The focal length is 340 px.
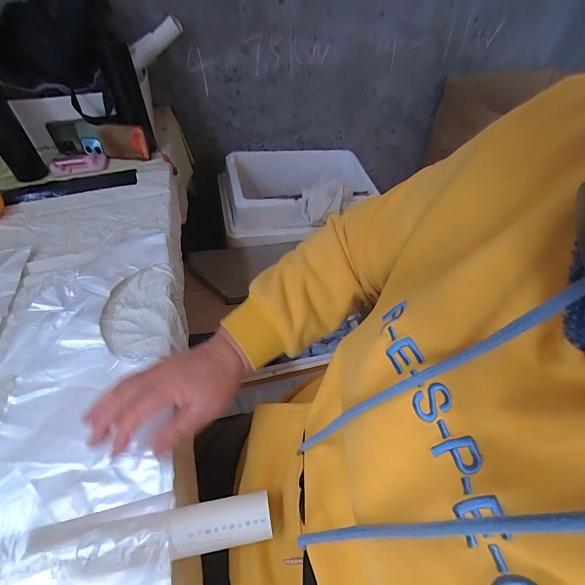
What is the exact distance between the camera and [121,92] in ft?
2.270

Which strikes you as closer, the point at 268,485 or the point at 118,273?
the point at 268,485

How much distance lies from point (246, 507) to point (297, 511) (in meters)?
0.046

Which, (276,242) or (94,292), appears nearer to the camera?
(94,292)

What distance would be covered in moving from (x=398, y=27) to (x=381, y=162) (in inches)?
15.50

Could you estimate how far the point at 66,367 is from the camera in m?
0.428

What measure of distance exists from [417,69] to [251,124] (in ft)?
1.738

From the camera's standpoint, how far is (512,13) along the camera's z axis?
0.939 m

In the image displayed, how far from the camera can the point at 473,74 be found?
3.498 ft

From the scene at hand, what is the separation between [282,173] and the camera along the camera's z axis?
1.099m

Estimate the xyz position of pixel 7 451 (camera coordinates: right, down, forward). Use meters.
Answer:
(-0.306, 0.171, 0.367)

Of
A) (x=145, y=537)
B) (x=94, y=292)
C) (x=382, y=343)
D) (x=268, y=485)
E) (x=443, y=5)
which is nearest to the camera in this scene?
(x=382, y=343)

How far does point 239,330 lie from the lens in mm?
367

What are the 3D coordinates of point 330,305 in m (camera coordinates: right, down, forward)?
(0.042, 0.014, 0.379)

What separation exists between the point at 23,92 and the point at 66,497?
72.4cm

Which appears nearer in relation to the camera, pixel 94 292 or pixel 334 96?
pixel 94 292

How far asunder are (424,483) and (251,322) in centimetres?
22.3

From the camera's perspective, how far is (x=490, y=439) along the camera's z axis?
0.176m

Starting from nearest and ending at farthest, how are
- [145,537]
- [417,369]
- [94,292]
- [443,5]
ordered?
1. [417,369]
2. [145,537]
3. [94,292]
4. [443,5]

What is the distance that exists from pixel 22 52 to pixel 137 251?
58.3cm

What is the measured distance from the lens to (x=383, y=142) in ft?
3.862

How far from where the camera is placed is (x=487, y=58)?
3.385ft

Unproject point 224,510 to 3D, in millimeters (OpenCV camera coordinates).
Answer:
(-61, 196, 307)
